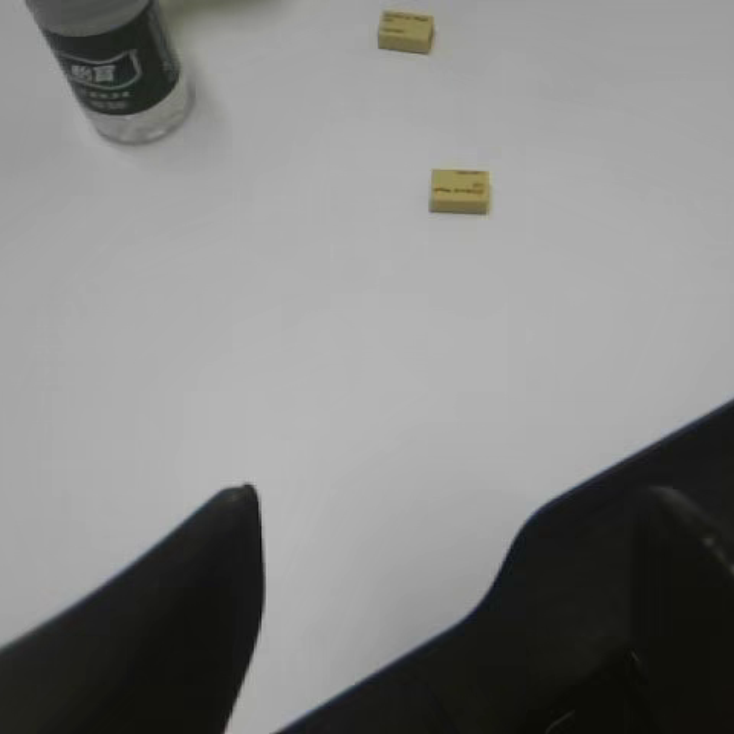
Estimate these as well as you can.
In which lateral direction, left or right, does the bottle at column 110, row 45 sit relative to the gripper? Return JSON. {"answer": "left"}
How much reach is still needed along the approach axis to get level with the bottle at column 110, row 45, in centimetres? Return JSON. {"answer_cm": 29.6}
